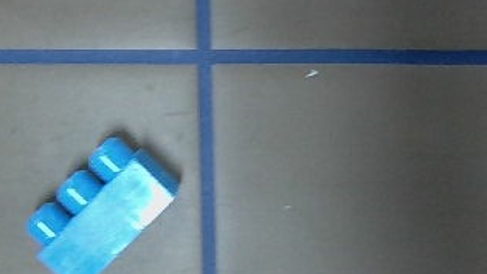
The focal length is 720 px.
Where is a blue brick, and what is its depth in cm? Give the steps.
Location: (138, 191)
Endpoints: (46, 266), (150, 158)
Size in the image = sqrt((150 - 46)^2 + (266 - 158)^2) = 150 px
True size ≈ 9.9 cm
Depth = focal length * true size / size in the image = 720 * 9.9 / 150 = 47.5 cm
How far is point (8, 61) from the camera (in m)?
0.489
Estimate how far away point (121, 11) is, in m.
0.484
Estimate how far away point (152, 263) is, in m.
0.508
